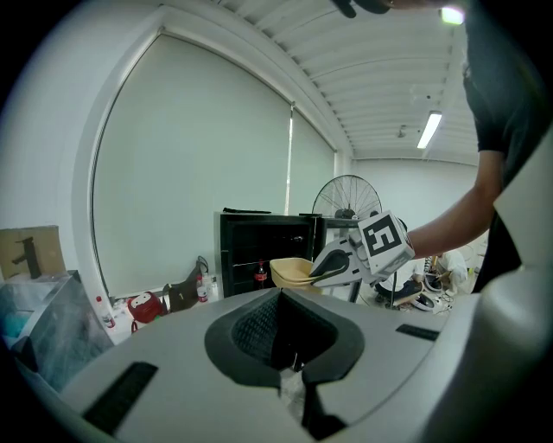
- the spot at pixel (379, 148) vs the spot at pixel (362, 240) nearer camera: the spot at pixel (362, 240)
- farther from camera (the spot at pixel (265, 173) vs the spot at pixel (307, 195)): the spot at pixel (307, 195)
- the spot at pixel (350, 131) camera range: 2.51 m
